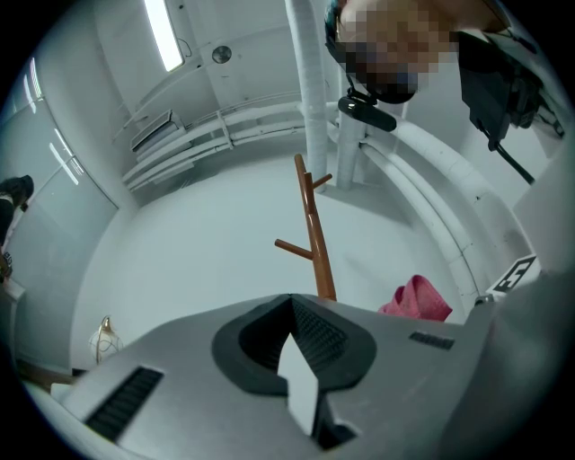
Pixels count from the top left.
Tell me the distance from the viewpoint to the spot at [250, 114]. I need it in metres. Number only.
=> 1.093
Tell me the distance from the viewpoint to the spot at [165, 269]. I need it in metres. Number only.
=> 0.765
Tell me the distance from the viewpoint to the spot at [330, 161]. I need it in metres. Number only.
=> 1.245
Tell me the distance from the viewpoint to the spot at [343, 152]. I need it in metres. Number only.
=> 0.746
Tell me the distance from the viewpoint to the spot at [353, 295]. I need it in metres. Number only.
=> 0.539
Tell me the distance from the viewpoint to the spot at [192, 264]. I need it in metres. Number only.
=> 0.759
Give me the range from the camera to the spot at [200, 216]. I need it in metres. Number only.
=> 1.048
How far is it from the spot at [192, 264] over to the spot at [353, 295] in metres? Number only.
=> 0.944
